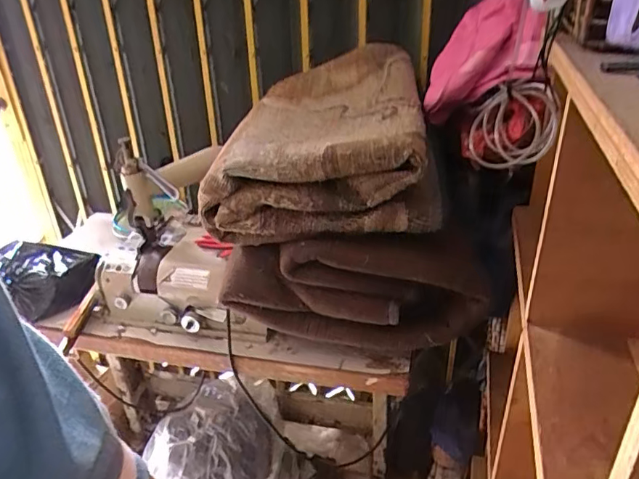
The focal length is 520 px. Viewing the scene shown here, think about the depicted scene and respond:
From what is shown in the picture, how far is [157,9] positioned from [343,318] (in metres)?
0.84

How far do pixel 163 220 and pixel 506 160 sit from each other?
0.70 metres

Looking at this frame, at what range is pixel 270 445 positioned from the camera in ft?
4.55

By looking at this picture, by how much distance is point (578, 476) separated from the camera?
428 mm

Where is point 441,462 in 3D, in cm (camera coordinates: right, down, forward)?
(31.5, 57.5, 133.1)

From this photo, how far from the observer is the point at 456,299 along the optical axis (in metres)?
0.85

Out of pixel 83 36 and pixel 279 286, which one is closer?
pixel 279 286

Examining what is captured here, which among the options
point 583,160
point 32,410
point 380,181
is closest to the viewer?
point 32,410

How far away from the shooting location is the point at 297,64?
1.13 m

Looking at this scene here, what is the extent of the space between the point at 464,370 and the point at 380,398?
15.56 inches

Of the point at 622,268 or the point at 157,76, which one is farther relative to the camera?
the point at 157,76

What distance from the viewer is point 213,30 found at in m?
1.15

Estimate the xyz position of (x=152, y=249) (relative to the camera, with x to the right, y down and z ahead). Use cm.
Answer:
(-33.5, 2.0, 103.9)

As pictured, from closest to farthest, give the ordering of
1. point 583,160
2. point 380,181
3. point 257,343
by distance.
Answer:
1. point 583,160
2. point 380,181
3. point 257,343

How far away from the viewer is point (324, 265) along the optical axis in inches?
32.29

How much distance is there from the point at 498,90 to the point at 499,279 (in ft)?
1.01

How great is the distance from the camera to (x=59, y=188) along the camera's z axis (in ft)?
5.05

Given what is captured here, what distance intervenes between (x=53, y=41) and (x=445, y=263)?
1.15 m

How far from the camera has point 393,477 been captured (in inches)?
59.51

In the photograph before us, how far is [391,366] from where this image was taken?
0.92m

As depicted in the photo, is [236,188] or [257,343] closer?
[236,188]

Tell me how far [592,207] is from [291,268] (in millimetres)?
448

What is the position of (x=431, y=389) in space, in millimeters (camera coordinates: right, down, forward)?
(295, 394, 1359)
